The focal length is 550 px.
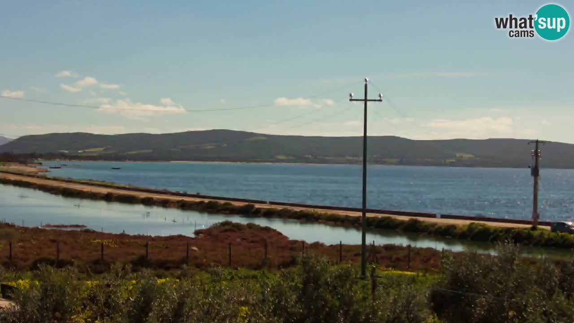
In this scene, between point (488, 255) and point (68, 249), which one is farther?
point (68, 249)

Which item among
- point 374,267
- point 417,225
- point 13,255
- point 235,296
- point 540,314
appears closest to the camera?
point 540,314

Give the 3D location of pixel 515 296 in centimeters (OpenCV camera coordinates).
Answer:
(742, 438, 1788)

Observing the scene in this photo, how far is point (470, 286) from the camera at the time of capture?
1995 cm

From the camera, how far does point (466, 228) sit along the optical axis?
69812 mm

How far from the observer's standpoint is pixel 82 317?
1880cm

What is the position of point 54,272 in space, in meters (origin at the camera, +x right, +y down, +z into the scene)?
(-8.15, 3.87, 19.33)

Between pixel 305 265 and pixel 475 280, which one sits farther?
pixel 475 280

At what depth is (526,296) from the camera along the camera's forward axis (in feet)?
54.2

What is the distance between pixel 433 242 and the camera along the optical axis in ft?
218

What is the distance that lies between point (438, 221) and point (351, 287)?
221 feet

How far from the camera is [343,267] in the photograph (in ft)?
53.5

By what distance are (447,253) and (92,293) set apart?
13.7 m

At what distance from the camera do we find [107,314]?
62.3 feet

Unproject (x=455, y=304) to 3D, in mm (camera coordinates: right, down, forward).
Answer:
(5976, 5084, 19578)

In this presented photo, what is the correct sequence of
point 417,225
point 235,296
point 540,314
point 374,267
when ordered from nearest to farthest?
point 540,314 → point 235,296 → point 374,267 → point 417,225

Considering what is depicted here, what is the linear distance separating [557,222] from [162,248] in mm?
47299

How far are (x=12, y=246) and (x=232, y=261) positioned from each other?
1816 cm

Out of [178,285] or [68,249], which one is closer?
[178,285]

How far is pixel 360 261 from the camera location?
44.7 metres

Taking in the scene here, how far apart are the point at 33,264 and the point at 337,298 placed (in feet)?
92.7

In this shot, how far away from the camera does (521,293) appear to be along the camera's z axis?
707 inches

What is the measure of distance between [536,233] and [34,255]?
168ft
